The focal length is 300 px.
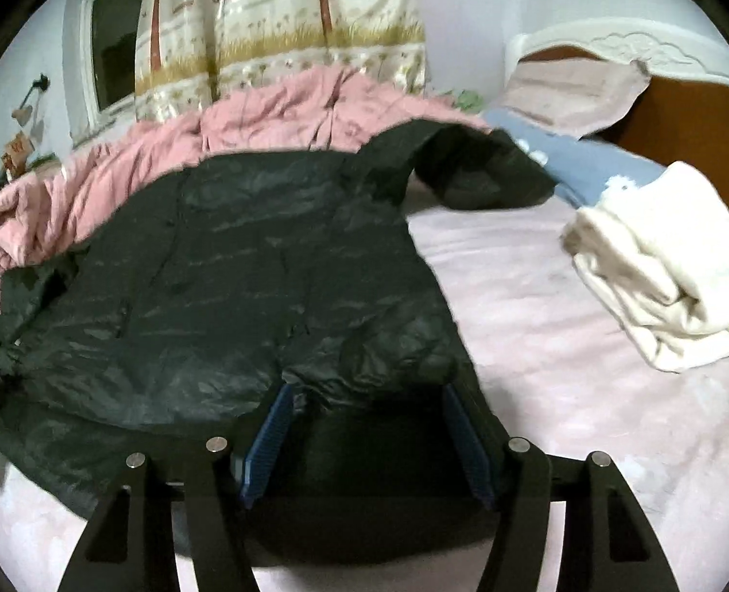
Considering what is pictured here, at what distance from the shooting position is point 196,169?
35.7cm

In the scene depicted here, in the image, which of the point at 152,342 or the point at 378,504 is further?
the point at 152,342

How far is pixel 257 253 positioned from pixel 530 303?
0.246 metres

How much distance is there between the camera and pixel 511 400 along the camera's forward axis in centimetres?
15.4

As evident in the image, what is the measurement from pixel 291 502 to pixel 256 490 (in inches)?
2.29

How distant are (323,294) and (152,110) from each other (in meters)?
1.258

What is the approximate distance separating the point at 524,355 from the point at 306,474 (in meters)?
0.155

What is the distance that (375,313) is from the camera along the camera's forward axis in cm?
19.2

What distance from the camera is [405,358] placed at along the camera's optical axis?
0.521ft

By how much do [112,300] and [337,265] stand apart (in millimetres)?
244

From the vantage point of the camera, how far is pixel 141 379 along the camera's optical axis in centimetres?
15.2

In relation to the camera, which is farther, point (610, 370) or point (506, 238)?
point (506, 238)

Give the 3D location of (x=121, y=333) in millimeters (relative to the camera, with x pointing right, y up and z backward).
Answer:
(-207, -29, -190)

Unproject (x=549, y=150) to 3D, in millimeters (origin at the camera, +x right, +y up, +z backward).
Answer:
(352, 282, -439)

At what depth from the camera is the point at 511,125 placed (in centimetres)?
54.5

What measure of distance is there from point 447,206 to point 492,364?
23.9cm

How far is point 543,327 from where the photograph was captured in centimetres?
19.7

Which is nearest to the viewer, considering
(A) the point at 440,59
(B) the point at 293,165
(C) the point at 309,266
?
(C) the point at 309,266

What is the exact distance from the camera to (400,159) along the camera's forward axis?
0.899 feet

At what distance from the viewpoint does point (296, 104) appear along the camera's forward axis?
1.958ft

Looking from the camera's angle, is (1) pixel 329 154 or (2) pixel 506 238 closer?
(2) pixel 506 238

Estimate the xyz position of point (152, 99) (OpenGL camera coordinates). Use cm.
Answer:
(-84.5, 79.9, -76.1)

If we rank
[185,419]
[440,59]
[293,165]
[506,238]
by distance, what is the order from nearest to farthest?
[185,419]
[506,238]
[293,165]
[440,59]
